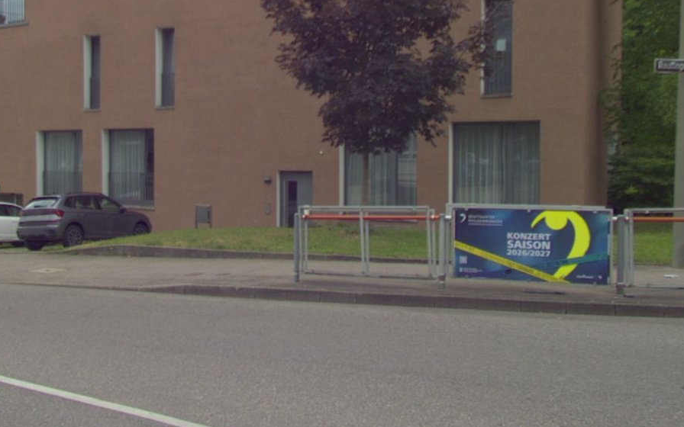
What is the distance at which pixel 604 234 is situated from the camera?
9861 millimetres

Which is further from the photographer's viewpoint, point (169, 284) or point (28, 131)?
point (28, 131)

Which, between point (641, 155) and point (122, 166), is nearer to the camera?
point (122, 166)

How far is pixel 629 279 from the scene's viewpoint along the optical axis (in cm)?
985

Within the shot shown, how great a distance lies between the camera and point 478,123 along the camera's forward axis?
21.1 metres

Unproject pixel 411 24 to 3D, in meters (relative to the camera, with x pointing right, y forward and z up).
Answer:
(1.46, 16.57, 3.95)

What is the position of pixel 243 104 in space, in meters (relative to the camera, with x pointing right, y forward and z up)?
(-3.04, 23.06, 3.26)

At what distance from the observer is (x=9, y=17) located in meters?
26.9

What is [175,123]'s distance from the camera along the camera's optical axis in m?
24.0

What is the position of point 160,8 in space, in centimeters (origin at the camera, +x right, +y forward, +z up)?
(-587, 2393, 648)

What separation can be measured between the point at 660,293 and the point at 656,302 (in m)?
0.52

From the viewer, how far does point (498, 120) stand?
2078cm

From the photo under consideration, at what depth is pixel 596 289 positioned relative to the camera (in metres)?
9.84

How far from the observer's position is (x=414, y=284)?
1016 centimetres

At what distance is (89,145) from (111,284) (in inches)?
575

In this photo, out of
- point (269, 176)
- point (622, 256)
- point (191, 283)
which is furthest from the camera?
point (269, 176)

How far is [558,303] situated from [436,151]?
11.8 metres

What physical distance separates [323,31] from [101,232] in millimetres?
8575

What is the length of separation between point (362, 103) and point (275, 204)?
847cm

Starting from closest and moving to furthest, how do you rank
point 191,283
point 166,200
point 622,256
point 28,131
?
point 622,256 → point 191,283 → point 166,200 → point 28,131

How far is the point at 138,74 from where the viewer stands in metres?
24.4

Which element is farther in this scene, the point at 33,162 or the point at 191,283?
the point at 33,162

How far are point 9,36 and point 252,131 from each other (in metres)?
10.9
